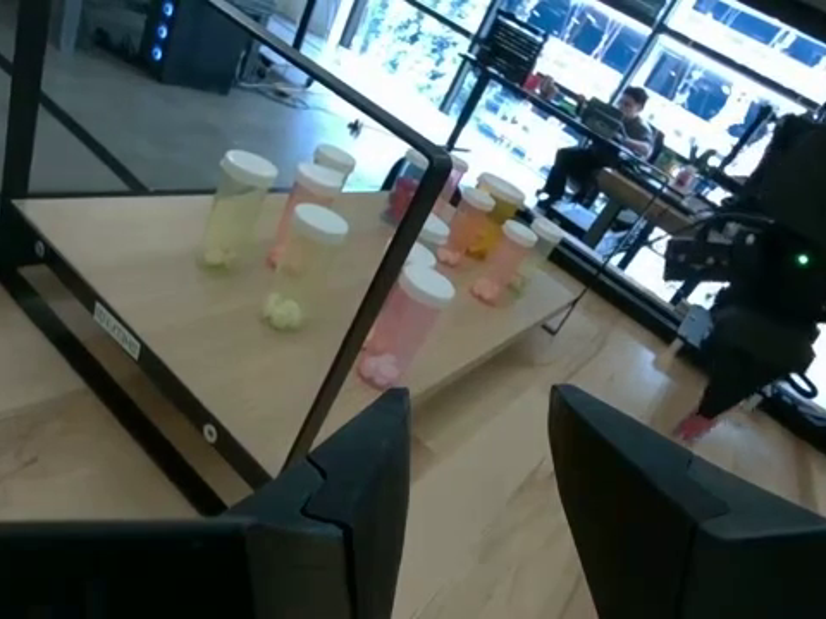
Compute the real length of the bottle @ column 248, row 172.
2.5 inches
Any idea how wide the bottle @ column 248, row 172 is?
0.9 inches
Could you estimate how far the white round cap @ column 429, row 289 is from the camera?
10.3 inches
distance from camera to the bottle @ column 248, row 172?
11.1 inches
